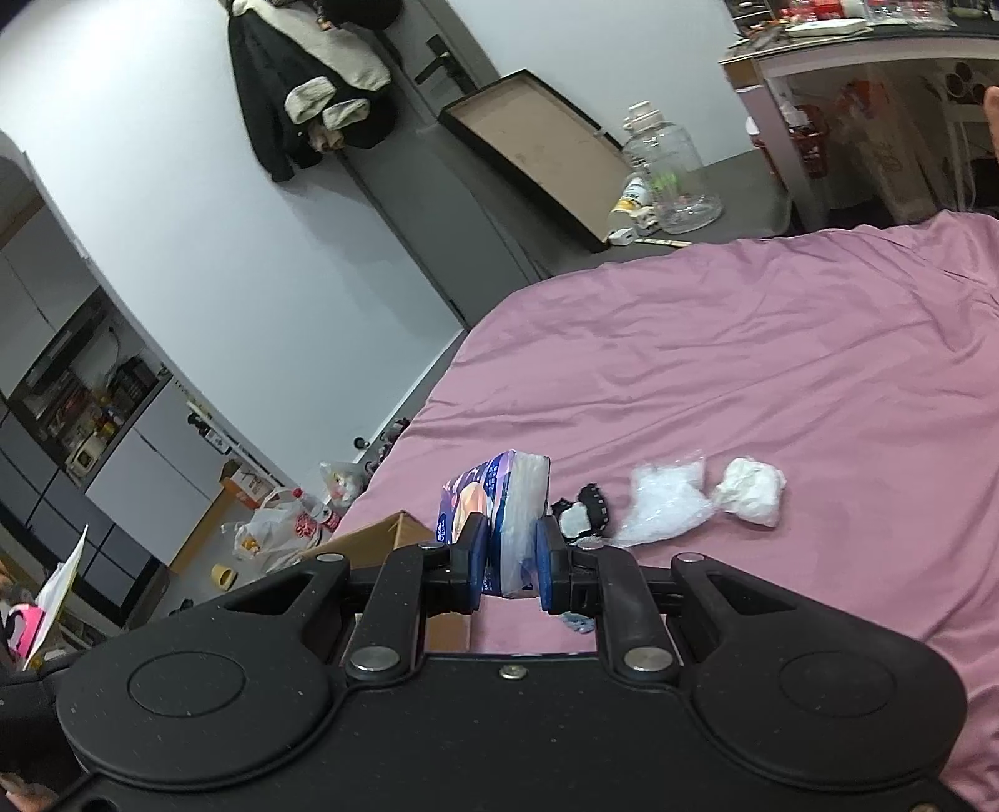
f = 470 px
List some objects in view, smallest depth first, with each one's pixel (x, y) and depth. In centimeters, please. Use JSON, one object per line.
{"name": "white crumpled tissue", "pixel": [750, 489], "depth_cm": 26.6}
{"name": "white plastic bag", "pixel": [669, 501], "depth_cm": 30.1}
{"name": "black and white object", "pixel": [588, 516], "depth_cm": 34.8}
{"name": "cardboard box", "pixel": [370, 545], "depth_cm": 38.6}
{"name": "red basket", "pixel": [811, 146], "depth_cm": 54.0}
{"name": "clear plastic jar", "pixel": [662, 152], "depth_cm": 63.0}
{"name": "white yellow bottle", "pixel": [636, 196], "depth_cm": 81.6}
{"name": "shallow brown box", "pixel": [561, 159], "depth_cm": 86.8}
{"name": "black jacket", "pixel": [281, 87], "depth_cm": 96.3}
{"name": "white plastic bag", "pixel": [283, 528], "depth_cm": 137.2}
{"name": "clear plastic bag", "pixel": [344, 482], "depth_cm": 139.1}
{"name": "cardboard box", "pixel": [238, 480], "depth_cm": 169.0}

